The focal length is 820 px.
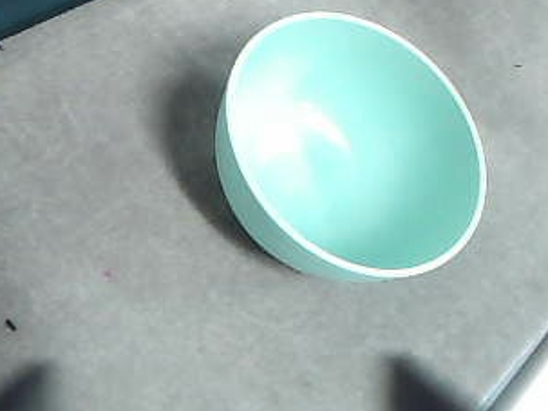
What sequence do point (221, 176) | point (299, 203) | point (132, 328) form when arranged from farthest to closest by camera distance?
1. point (299, 203)
2. point (221, 176)
3. point (132, 328)

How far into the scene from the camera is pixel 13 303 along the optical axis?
0.308 m

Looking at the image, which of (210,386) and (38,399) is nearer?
(38,399)

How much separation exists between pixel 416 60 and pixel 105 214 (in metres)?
0.155

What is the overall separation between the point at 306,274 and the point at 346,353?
44 mm

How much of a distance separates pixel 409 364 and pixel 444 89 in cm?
12.4

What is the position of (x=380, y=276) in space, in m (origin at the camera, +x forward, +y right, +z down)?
(0.328, 0.042, 0.028)

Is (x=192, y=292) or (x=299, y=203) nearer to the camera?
(x=192, y=292)

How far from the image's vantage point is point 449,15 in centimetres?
47.6

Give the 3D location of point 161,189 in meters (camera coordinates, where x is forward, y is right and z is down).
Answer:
(0.355, -0.049, -0.007)

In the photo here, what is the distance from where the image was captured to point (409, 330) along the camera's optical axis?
0.383 metres

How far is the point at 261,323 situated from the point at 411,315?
7.7cm

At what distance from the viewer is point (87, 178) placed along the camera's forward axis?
1.119 ft

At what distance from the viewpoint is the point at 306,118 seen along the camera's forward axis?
40.5cm

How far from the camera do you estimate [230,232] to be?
36.2 cm

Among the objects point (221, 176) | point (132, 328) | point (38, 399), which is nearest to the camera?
point (38, 399)

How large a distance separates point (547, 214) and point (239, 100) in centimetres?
18.4

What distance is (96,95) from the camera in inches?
14.10

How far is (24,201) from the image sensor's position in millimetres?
325

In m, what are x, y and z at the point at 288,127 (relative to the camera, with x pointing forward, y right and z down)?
(0.398, 0.007, -0.038)

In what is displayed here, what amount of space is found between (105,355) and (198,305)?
45 millimetres

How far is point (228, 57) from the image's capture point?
1.309 feet

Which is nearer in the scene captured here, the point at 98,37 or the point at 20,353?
the point at 20,353
